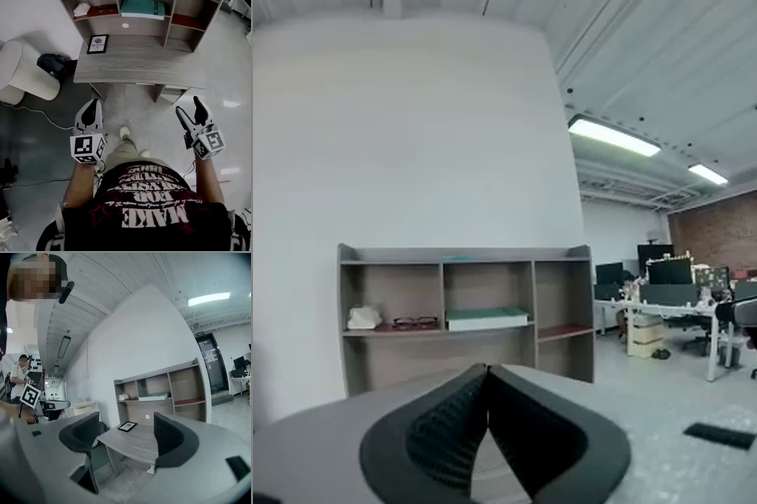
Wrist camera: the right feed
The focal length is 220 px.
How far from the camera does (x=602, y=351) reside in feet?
9.80

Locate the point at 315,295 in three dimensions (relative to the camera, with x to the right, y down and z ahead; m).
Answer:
(-0.647, 0.148, 0.599)

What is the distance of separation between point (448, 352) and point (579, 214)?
0.81 m

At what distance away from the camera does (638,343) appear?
2644 mm

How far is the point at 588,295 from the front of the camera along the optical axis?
83.3 cm

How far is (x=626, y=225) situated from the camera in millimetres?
4359

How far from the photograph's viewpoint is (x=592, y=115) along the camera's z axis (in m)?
2.16

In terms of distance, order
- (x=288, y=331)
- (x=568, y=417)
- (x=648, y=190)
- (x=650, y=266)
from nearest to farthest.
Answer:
(x=568, y=417), (x=288, y=331), (x=650, y=266), (x=648, y=190)

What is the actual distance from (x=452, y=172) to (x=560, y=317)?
73.6cm

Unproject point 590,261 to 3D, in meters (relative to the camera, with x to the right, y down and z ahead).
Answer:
(0.329, 0.035, 0.830)

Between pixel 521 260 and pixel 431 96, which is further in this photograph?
pixel 431 96

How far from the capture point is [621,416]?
54mm

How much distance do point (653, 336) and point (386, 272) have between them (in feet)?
10.68

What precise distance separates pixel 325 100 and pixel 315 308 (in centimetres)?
87.1

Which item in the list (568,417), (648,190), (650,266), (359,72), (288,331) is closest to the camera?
(568,417)

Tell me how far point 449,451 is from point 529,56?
1594 millimetres

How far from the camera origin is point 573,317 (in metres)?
0.91

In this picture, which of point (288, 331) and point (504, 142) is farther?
point (504, 142)

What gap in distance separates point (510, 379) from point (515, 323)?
0.58 metres

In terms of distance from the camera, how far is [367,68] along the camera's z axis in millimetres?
749

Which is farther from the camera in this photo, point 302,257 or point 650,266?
point 650,266

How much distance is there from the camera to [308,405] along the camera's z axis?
52.1 cm

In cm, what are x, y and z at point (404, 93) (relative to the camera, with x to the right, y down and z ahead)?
(-42.3, -70.0, 79.5)
